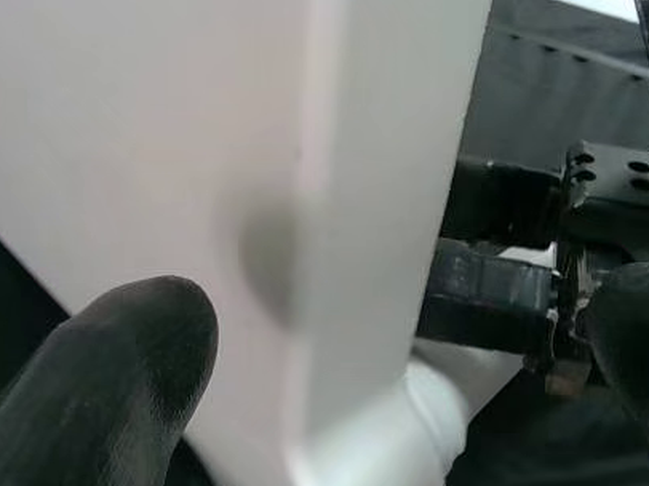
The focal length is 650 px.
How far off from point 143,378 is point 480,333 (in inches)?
3.99

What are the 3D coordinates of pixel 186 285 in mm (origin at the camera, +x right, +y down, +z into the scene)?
(-20, 6, 94)

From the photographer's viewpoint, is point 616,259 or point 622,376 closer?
point 622,376

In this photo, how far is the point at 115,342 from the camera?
74mm

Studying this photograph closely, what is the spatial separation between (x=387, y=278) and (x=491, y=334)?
0.044m

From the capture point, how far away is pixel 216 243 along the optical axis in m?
0.126

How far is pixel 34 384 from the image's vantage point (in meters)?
0.066

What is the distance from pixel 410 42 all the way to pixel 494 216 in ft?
0.348

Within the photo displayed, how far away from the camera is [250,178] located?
0.363ft

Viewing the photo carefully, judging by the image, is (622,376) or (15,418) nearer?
(15,418)

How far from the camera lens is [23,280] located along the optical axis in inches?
9.40

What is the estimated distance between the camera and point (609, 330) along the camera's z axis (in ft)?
0.304

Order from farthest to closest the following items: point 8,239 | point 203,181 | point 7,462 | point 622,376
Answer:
1. point 8,239
2. point 203,181
3. point 622,376
4. point 7,462

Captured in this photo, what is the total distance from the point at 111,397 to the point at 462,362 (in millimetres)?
142

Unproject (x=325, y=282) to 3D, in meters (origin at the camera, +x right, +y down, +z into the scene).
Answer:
(0.000, 0.007, 0.114)

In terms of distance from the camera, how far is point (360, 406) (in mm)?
148

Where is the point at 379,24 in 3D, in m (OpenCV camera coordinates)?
(0.008, -0.031, 0.092)

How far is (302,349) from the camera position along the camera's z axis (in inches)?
4.83

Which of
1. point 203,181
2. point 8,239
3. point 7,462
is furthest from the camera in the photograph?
point 8,239

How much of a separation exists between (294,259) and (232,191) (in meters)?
0.017

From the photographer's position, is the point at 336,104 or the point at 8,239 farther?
the point at 8,239

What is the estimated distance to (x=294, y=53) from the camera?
0.093 m
